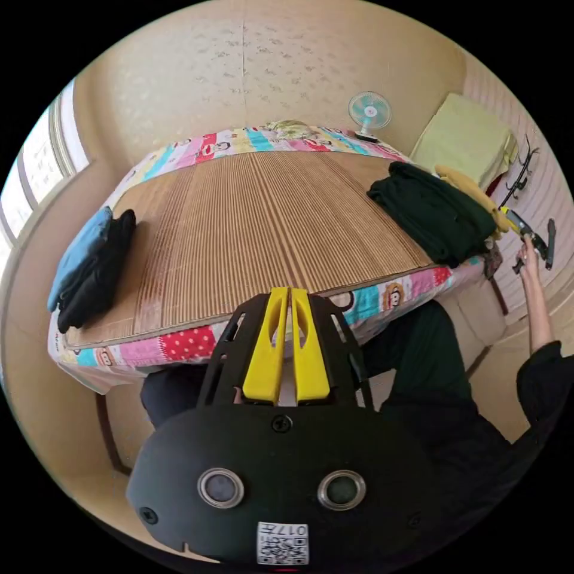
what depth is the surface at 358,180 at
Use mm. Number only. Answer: 643
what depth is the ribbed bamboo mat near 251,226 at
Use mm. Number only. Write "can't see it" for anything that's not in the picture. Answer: 448
